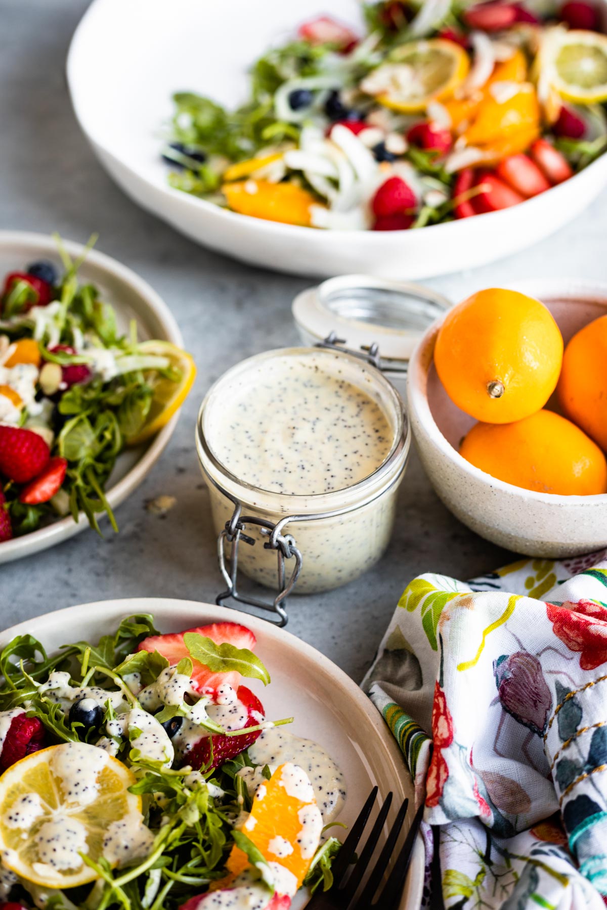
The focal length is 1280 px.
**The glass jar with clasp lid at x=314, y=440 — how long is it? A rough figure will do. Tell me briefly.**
About 0.16 m, I think.

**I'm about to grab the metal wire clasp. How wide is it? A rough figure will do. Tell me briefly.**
Somewhere near 0.03 m.

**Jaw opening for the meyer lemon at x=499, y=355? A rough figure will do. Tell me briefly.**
0.06 m or so.

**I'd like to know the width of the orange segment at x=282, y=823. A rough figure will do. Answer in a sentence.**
That'd be about 0.03 m.

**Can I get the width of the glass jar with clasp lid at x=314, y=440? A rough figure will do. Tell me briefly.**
0.10 m

